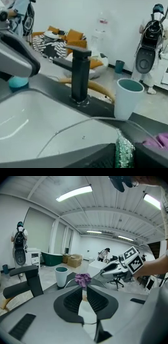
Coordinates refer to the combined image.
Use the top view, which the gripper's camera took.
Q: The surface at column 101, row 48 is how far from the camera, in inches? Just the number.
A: 114.9
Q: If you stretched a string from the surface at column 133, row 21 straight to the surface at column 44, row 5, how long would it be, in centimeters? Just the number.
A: 332.4
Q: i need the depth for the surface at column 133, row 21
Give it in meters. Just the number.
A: 2.375
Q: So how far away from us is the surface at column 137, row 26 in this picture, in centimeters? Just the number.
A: 236.0
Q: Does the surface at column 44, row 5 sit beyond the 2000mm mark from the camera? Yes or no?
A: yes
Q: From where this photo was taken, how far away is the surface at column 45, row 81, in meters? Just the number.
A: 0.532
